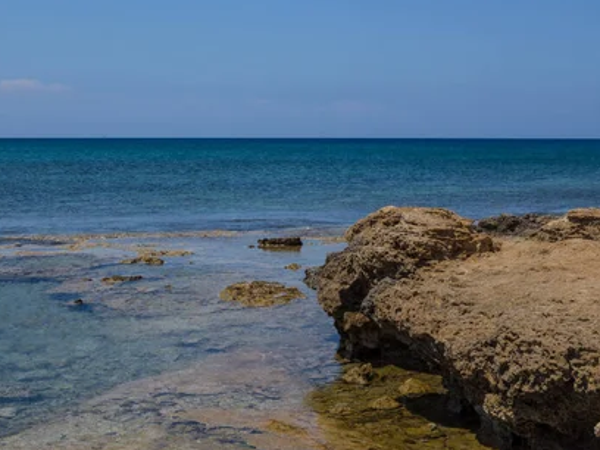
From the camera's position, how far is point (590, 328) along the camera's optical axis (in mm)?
8517

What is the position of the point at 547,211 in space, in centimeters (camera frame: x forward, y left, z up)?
(3843, -1029, 58)

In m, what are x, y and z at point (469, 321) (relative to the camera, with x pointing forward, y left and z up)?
(10.00, -1.83, -1.04)

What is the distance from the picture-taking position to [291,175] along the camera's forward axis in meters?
71.6

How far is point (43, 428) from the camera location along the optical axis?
1083 centimetres

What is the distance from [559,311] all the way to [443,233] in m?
3.48

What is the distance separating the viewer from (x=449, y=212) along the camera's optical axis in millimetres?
13485

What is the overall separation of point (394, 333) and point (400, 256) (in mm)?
1059

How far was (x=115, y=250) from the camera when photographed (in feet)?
86.3

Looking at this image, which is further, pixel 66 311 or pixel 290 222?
pixel 290 222

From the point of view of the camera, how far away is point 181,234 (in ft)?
101

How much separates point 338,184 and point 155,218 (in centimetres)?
2408

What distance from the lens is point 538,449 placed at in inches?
363

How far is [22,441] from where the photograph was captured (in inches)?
408

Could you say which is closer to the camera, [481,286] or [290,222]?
[481,286]

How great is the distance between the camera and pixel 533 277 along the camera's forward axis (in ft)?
34.8

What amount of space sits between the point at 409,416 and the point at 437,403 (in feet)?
2.06

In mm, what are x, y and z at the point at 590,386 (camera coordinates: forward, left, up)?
(8118, -2535, -1405)

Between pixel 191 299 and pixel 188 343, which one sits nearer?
pixel 188 343

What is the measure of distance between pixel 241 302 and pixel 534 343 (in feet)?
32.8

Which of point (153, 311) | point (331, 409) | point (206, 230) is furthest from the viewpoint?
point (206, 230)

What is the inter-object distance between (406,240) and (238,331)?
14.8ft

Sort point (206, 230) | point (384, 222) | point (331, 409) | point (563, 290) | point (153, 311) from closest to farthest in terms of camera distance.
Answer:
1. point (563, 290)
2. point (331, 409)
3. point (384, 222)
4. point (153, 311)
5. point (206, 230)
